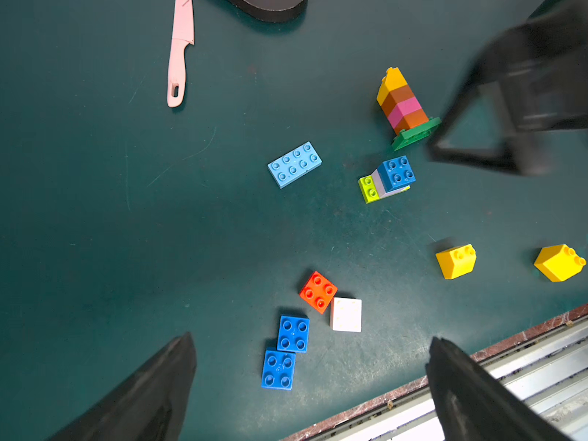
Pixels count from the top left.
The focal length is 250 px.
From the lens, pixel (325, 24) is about 36.7 cm away.
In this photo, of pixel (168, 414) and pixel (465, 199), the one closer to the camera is pixel (168, 414).
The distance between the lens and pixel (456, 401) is 7.8 cm.
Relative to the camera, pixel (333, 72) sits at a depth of 35.0 cm.
